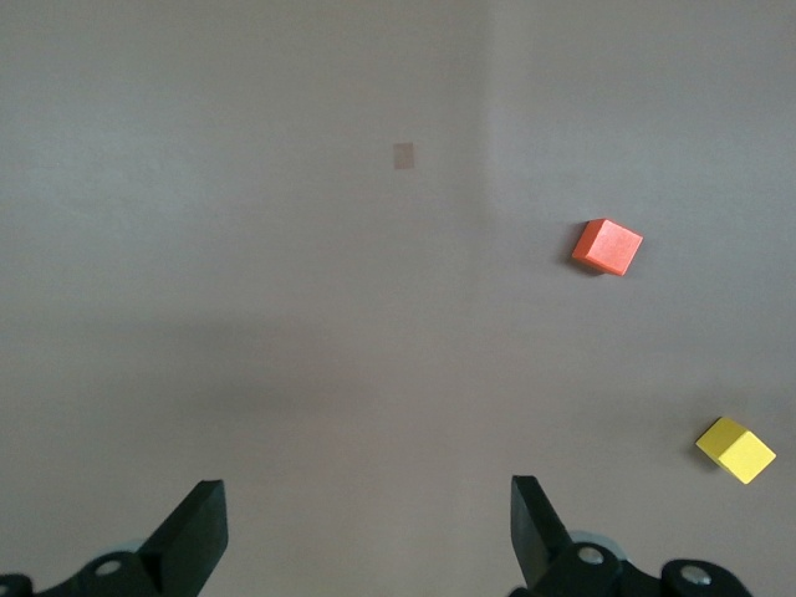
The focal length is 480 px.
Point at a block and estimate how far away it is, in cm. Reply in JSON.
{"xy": [728, 442], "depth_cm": 57.8}
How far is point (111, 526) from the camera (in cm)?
63.4
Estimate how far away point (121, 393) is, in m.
0.610
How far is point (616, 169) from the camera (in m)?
0.570
